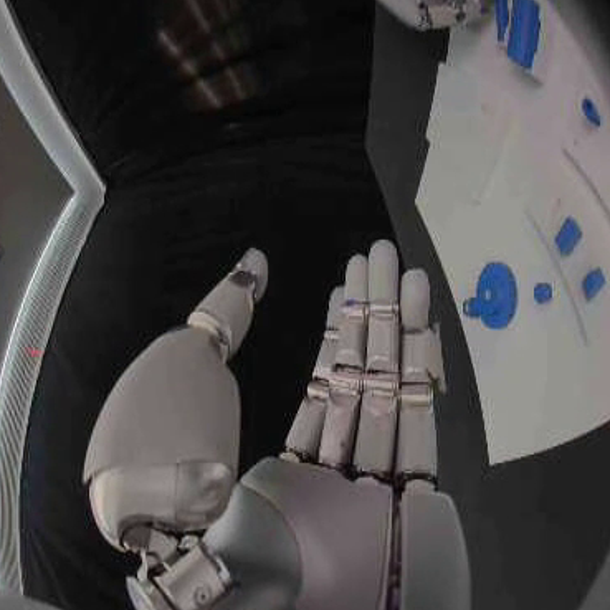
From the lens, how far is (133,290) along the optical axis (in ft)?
2.71

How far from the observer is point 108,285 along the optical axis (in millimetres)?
853

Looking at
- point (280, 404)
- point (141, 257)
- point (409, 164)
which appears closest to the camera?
point (409, 164)

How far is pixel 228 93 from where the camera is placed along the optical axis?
0.99m

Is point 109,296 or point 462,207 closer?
point 462,207

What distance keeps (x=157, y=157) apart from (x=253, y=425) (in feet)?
4.81

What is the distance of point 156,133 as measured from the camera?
107.4 cm

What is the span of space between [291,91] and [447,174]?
1.07 meters

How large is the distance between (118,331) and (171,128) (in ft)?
3.35

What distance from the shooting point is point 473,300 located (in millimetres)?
245

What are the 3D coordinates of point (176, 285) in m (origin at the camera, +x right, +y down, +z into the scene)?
(-0.516, -0.073, 0.816)

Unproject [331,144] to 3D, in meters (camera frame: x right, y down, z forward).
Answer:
(0.161, -0.702, 1.139)

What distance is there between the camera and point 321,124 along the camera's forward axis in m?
1.13

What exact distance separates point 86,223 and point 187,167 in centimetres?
80.7

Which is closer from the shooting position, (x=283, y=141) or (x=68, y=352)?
(x=68, y=352)

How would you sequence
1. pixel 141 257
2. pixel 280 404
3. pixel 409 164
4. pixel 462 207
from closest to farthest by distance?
pixel 462 207 → pixel 409 164 → pixel 280 404 → pixel 141 257

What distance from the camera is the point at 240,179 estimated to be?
105.6 centimetres

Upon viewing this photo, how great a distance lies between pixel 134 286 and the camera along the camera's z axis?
831 mm

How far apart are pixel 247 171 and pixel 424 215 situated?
0.96m

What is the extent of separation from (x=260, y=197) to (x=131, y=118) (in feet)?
3.34

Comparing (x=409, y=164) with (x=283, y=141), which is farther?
(x=283, y=141)

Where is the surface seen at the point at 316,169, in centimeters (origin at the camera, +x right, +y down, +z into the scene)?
(6.7, -53.2, 104.8)

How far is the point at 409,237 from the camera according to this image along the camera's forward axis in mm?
487
